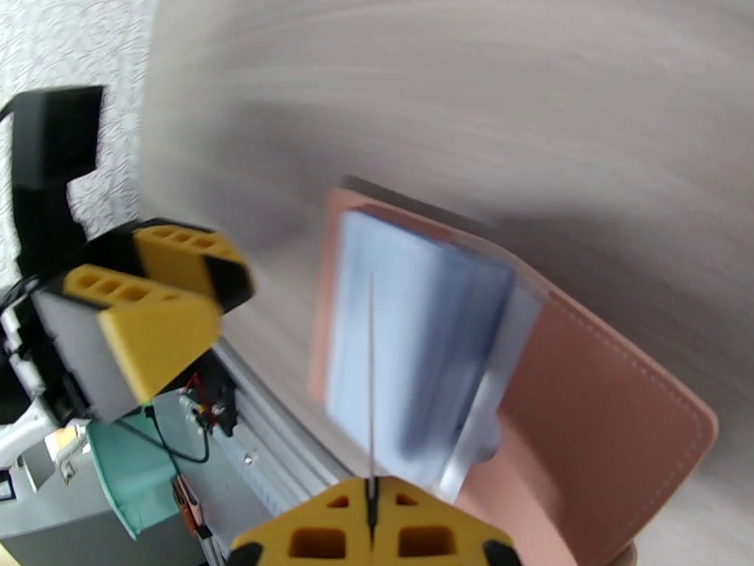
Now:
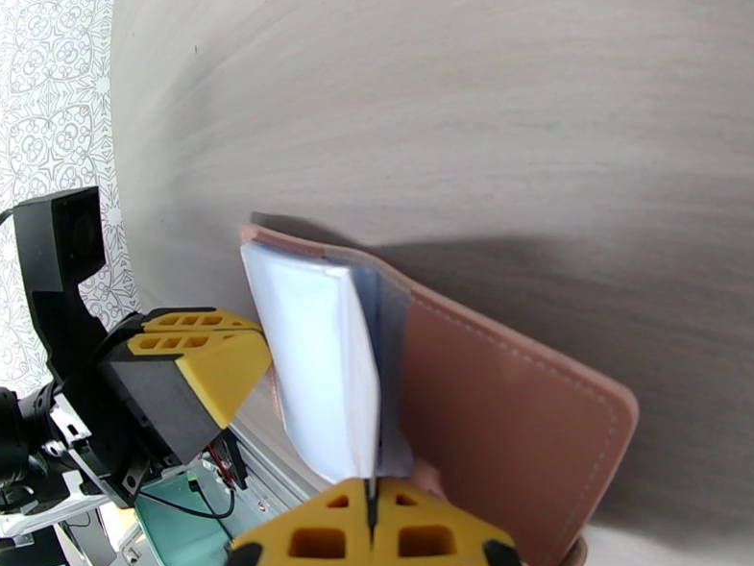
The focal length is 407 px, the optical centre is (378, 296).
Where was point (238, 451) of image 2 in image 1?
[234, 397]
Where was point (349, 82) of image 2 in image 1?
[560, 100]
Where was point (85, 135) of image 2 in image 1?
[119, 31]
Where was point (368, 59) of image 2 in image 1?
[591, 91]
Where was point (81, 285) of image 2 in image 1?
[76, 186]
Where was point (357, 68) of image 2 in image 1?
[575, 93]
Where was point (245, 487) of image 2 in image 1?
[231, 435]
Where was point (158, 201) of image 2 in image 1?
[206, 119]
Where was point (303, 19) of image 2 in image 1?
[513, 9]
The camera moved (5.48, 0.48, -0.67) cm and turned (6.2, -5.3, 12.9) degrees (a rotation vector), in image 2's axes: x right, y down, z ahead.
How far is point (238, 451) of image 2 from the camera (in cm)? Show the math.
In image 1: (234, 397)
Lens distortion: too large to triangulate
Estimated depth ≈ 31.5 cm
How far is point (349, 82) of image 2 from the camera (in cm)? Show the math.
In image 1: (560, 100)
Lens distortion: too large to triangulate
Estimated depth ≈ 10.0 cm
